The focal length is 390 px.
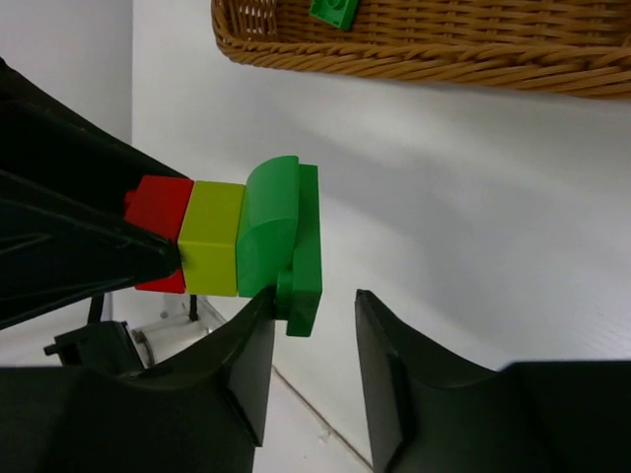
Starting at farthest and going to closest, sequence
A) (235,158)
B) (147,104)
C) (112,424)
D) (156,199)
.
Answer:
1. (147,104)
2. (235,158)
3. (156,199)
4. (112,424)

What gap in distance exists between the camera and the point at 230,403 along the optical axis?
7.1 cm

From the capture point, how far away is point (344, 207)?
1.026ft

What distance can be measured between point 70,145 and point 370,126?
196mm

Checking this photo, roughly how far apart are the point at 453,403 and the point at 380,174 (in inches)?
9.79

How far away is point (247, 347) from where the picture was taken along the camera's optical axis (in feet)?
0.298

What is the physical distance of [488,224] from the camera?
0.773 ft

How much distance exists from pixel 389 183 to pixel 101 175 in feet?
0.615

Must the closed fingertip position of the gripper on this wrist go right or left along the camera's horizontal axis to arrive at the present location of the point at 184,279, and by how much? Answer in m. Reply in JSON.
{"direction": "left", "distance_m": 0.047}

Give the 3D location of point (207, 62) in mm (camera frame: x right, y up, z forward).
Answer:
(-122, 189, 408)

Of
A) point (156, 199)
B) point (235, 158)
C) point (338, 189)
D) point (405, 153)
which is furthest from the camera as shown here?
point (235, 158)

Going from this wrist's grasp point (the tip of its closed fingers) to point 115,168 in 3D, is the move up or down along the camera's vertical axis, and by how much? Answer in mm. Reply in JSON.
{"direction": "up", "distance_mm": 50}

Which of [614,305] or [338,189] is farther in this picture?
[338,189]

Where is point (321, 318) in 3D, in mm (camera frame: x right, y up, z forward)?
(-1, -71, 355)

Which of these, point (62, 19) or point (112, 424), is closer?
point (112, 424)

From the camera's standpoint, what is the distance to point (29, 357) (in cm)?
65.1

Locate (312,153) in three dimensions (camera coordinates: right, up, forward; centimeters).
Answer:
(-0.9, 7.4, 32.7)

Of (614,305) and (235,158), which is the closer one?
(614,305)

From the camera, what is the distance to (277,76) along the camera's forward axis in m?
0.338

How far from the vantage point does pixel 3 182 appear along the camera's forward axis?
0.105 metres

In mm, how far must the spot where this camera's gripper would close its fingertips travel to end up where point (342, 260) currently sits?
176

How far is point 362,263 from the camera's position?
1.019ft

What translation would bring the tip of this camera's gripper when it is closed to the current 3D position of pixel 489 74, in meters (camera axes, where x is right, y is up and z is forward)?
(0.074, 0.092, 0.014)

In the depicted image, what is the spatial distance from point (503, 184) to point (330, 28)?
0.546ft

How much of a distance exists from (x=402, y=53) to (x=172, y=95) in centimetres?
36.9

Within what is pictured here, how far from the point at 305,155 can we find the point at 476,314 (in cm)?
18.6

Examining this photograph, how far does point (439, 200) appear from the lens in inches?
10.02
